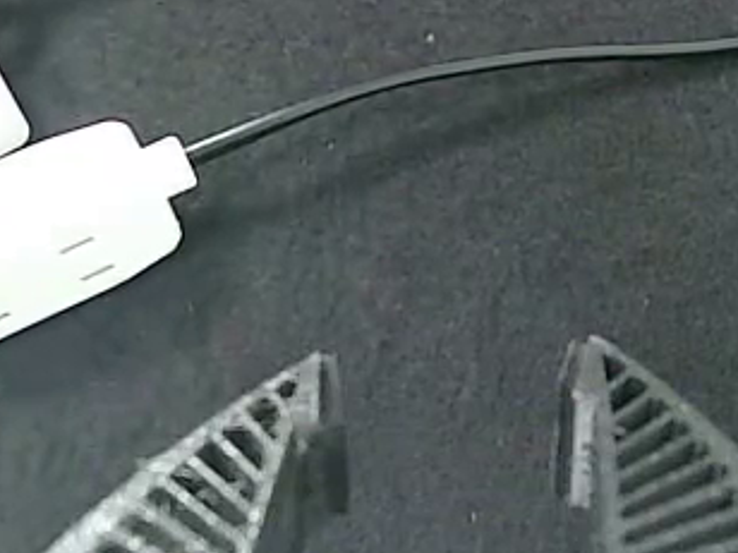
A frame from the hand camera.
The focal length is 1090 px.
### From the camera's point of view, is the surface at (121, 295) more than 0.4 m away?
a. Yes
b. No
b. No

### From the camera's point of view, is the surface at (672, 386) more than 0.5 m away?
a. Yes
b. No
b. No

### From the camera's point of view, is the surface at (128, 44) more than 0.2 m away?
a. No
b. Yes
b. Yes

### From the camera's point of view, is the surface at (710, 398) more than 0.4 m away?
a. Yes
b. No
b. No

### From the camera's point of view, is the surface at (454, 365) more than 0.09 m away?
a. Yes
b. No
a. Yes

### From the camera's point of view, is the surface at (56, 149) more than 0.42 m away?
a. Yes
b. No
b. No

